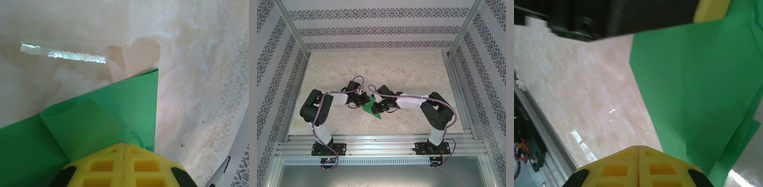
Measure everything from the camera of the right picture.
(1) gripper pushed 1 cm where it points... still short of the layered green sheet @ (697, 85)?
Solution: yes
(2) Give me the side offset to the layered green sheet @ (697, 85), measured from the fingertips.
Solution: right by 3.8 cm
